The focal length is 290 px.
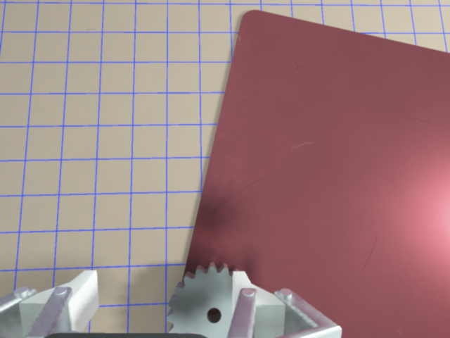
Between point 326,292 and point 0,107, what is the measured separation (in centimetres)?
23.2

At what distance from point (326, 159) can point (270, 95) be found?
0.055m

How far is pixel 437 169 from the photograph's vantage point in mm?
185

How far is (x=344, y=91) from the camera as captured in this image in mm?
191

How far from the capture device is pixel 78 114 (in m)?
0.182

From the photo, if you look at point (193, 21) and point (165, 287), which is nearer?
point (165, 287)

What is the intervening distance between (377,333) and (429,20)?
21.3 cm

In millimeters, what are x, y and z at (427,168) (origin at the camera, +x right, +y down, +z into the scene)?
(131, 0, 185)

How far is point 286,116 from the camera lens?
18.6 cm

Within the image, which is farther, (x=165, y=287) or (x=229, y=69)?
(x=229, y=69)

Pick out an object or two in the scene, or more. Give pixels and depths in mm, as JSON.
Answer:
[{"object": "gear", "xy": [201, 300], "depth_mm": 154}]

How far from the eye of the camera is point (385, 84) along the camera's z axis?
193 millimetres

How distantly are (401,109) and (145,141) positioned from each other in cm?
17.0

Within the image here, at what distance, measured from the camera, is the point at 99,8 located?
0.194m

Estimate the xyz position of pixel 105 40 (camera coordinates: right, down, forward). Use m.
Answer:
(-0.080, -0.085, 0.190)

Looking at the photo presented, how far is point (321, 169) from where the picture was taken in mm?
182

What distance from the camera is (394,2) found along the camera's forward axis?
8.05 inches
